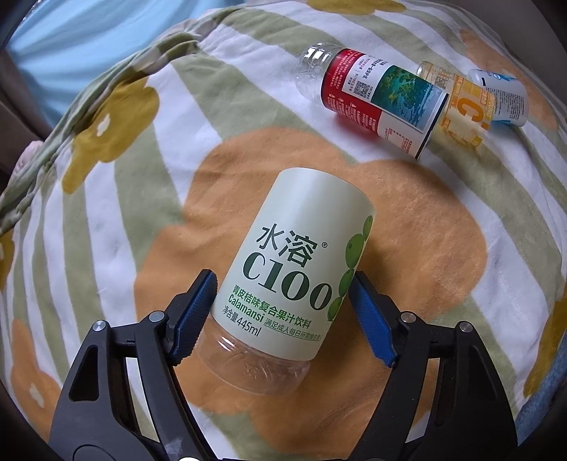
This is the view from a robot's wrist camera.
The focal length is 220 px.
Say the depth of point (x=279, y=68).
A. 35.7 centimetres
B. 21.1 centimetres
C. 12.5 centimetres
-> B
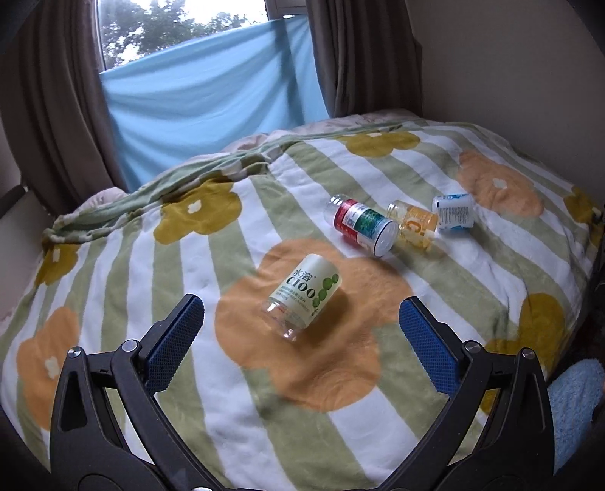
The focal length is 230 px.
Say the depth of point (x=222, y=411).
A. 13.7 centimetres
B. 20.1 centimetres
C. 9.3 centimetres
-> B
